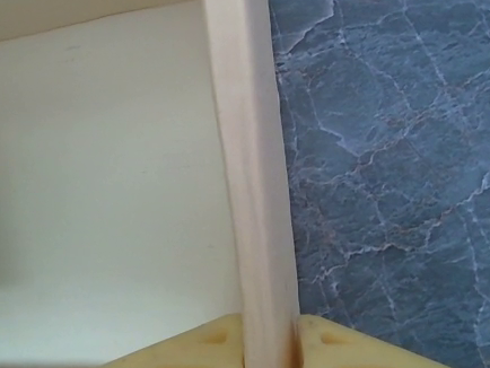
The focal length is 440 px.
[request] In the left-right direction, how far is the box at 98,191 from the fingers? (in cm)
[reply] It comes to 4.8 cm to the left.
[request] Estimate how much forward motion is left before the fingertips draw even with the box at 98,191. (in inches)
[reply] 1.4 in ahead.
